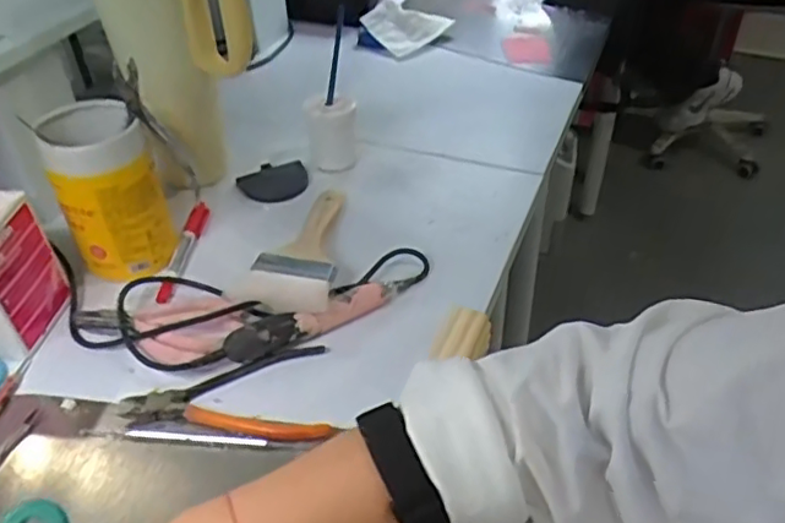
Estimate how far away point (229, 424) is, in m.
0.50
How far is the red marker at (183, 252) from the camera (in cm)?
63.6
